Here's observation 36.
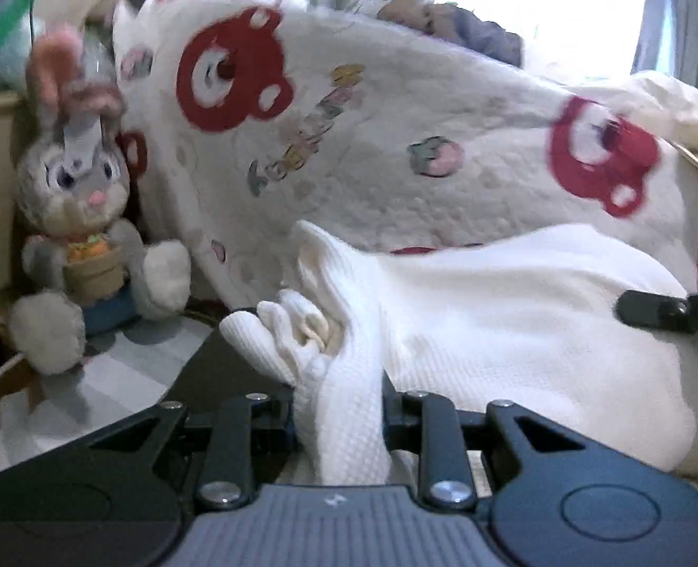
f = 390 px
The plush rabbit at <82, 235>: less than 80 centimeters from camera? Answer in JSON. {"value": true}
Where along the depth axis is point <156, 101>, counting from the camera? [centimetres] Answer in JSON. {"value_cm": 56.2}
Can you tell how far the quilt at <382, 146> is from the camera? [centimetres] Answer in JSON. {"value_cm": 54.6}
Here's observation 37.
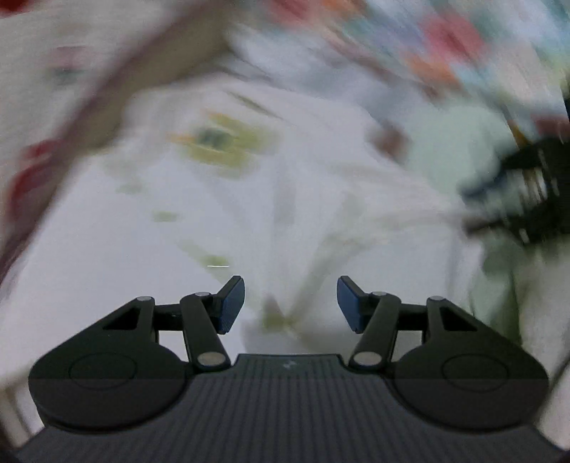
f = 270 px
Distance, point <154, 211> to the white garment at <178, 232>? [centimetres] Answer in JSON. {"value_cm": 6.1}
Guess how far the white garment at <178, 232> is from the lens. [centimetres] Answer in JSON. {"value_cm": 34.5}
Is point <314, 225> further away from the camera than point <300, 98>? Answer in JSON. {"value": false}
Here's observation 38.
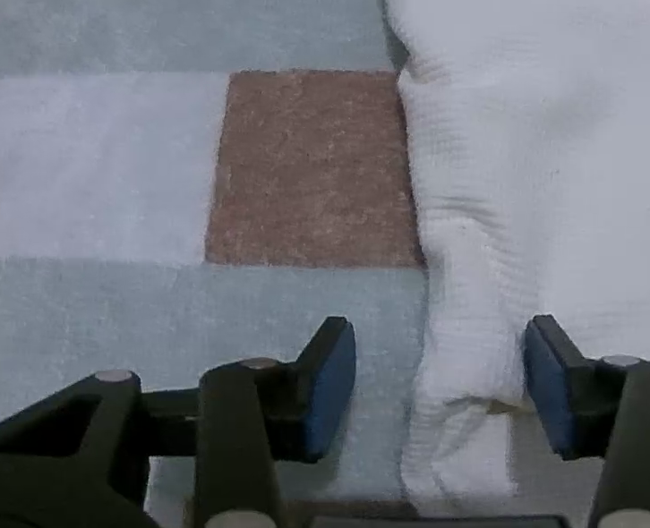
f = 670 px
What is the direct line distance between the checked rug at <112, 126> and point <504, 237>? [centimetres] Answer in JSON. {"value_cm": 12.5}
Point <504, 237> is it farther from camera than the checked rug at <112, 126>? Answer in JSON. {"value": false}
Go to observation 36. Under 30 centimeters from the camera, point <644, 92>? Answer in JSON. {"value": false}
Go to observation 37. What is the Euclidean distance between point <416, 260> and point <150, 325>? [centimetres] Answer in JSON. {"value_cm": 26.4}
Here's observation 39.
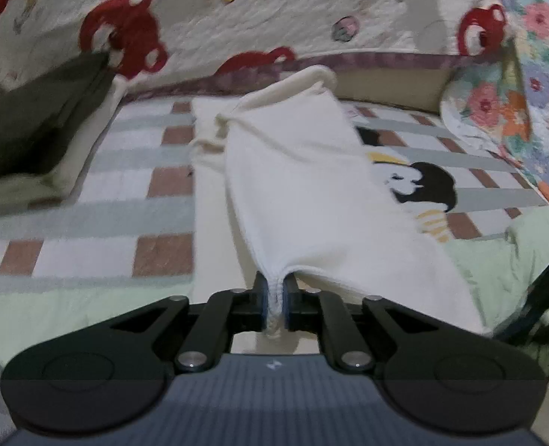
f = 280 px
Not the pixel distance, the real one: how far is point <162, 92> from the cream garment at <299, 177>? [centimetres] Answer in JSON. {"value_cm": 46.8}
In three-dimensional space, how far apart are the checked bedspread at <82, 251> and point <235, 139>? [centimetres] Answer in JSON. {"value_cm": 25.1}
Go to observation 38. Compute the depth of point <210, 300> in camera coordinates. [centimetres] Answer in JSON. {"value_cm": 18.0}
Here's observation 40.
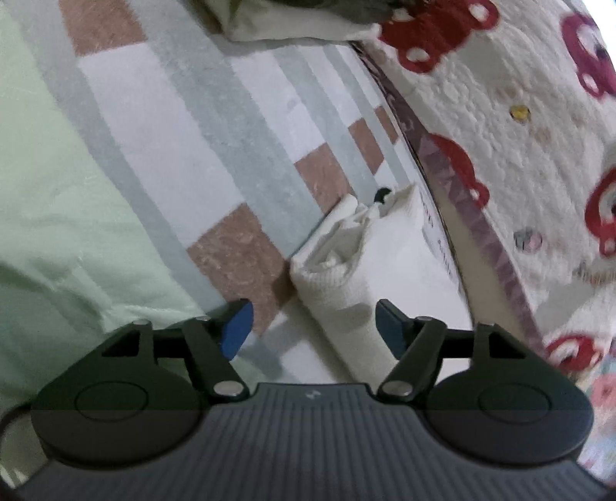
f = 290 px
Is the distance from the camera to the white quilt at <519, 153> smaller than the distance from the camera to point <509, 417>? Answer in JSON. {"value": false}
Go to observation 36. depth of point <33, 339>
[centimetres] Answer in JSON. {"value_cm": 35.8}
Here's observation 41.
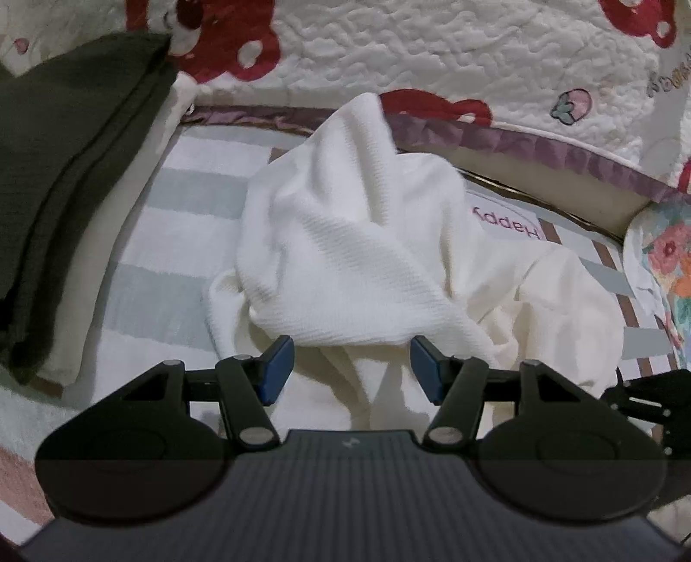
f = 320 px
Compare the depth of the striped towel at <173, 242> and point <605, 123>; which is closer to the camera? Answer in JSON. {"value": "striped towel at <173, 242>"}
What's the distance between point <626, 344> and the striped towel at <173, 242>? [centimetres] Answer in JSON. {"value_cm": 60.6}
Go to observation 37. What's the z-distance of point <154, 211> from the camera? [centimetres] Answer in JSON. {"value_cm": 36.6}
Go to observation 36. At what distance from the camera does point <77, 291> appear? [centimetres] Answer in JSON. {"value_cm": 42.6}
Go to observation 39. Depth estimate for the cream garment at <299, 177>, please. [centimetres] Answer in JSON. {"value_cm": 32.8}
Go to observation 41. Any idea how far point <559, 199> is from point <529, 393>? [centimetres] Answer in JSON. {"value_cm": 52.7}
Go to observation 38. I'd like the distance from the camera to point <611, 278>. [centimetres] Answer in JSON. {"value_cm": 16.6}
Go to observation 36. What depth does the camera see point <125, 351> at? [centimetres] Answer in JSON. {"value_cm": 55.4}
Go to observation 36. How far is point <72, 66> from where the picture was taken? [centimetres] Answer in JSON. {"value_cm": 38.6}
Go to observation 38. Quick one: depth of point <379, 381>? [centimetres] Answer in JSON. {"value_cm": 16.9}
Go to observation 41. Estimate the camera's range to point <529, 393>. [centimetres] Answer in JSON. {"value_cm": 7.7}
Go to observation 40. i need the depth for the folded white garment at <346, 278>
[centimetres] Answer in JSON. {"value_cm": 16.6}
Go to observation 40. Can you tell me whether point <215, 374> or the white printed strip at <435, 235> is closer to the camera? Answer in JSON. {"value": "point <215, 374>"}
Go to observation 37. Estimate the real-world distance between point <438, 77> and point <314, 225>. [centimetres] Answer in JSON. {"value_cm": 43.2}
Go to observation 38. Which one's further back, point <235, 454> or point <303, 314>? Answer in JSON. {"value": "point <303, 314>"}
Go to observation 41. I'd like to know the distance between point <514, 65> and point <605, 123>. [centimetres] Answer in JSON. {"value_cm": 19.4}
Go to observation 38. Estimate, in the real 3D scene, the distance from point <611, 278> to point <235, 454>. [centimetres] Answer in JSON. {"value_cm": 12.1}
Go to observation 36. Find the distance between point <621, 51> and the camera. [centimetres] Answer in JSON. {"value_cm": 150.1}
